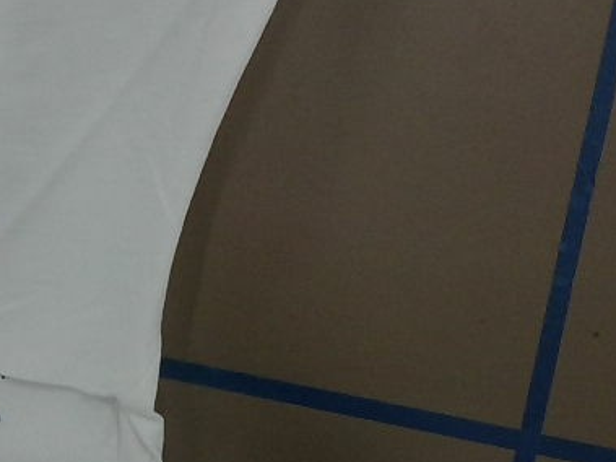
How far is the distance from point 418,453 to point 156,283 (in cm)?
14.8

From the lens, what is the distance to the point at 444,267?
360 mm

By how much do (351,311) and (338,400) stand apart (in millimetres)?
43

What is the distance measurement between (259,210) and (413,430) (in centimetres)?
12.8

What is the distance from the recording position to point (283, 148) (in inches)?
13.99

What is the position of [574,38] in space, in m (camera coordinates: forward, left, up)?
(0.357, -0.126, 0.091)

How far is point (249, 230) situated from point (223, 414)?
0.290 feet

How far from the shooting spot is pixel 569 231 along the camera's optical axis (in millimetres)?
361

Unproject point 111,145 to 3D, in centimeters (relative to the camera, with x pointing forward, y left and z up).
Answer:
(35.3, 9.3, 4.0)

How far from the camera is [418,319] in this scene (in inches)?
14.18

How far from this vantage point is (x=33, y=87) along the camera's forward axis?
35.1 cm

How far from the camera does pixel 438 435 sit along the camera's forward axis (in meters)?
0.36

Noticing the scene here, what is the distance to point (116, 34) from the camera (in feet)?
1.15

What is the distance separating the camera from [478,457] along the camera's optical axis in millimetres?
363

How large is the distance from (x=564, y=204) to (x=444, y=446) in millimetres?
129

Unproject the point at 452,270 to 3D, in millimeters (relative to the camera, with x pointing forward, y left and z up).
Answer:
(360, -69, -19)

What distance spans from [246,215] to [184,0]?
0.346 feet

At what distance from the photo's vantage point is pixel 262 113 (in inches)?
13.96
